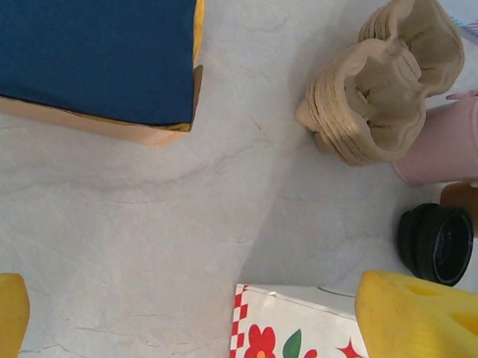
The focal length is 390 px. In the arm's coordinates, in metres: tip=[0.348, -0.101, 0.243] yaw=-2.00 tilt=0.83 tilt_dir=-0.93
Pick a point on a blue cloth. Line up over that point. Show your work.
Blue cloth: at (63, 9)
Going straight down, the gripper lands at: (50, 262)
Error right in the picture ≈ -0.012 m, ignoring height (the point only appears right of the landing spot because of the viewpoint)
Error up in the picture ≈ 0.184 m
Picture right, in the arm's axes = (cos(yaw), sin(yaw)) = (cos(-2.00), sin(-2.00)) = (-0.416, -0.909)
Picture up, in the arm's axes = (-sin(yaw), cos(yaw)) = (0.909, -0.416)
Move = error right × picture right + error up × picture up = -0.012 × (-0.416, -0.909) + 0.184 × (0.909, -0.416) = (0.172, -0.066) m
Target = tip + move = (0.348, -0.101) + (0.172, -0.066) = (0.520, -0.167) m
Distance to move = √(0.172² + (-0.066)²) = 0.184 m
Lined up already (within 0.02 m)? 0.184 ≥ 0.02, so no
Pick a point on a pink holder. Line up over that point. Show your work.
Pink holder: at (453, 148)
Going straight down, the gripper lands at: (50, 262)
Error right in the picture ≈ 0.385 m
Error up in the picture ≈ 0.107 m
Picture right, in the arm's axes = (cos(yaw), sin(yaw)) = (cos(-2.00), sin(-2.00)) = (-0.416, -0.909)
Picture up, in the arm's axes = (-sin(yaw), cos(yaw)) = (0.909, -0.416)
Move = error right × picture right + error up × picture up = 0.385 × (-0.416, -0.909) + 0.107 × (0.909, -0.416) = (-0.063, -0.394) m
Target = tip + move = (0.348, -0.101) + (-0.063, -0.394) = (0.285, -0.495) m
Distance to move = √((-0.063)² + (-0.394)²) = 0.399 m
Lined up already (within 0.02 m)? 0.399 ≥ 0.02, so no
